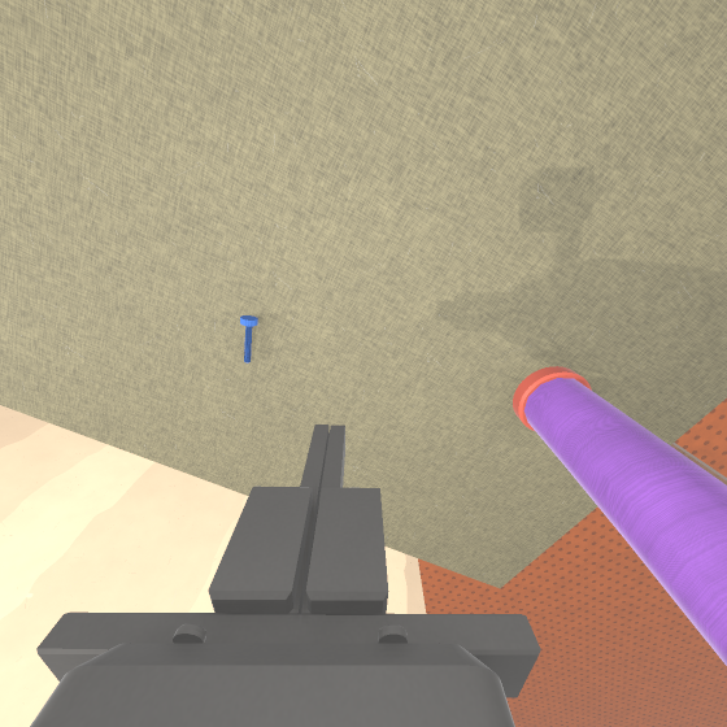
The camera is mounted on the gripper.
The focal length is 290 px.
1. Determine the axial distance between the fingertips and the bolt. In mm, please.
237
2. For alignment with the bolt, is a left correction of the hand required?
Yes
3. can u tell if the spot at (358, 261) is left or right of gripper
right
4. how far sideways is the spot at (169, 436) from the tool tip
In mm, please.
left by 264
